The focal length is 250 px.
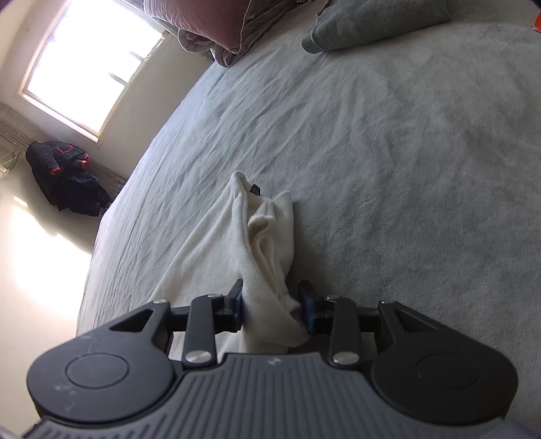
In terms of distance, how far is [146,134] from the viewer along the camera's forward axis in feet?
7.410

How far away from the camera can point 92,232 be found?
2.110 m

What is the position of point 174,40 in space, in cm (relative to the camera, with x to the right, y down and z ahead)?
(-91.3, -171.0, 174.3)

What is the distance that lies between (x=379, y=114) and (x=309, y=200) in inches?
3.58

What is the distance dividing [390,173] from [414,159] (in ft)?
0.061

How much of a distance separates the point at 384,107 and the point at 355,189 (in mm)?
79

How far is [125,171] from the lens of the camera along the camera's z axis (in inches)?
95.43

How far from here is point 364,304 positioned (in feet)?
0.403

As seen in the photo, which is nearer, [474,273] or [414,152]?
[474,273]

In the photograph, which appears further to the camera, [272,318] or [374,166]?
[374,166]

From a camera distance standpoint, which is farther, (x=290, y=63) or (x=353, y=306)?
(x=290, y=63)

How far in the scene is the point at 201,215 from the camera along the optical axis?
336 millimetres

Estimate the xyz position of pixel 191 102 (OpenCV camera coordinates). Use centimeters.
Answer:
(-35.6, -53.2, 96.7)

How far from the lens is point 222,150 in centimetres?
37.7

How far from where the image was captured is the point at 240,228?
0.146m

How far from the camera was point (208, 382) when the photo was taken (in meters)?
0.047

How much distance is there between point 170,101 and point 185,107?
4.662 feet
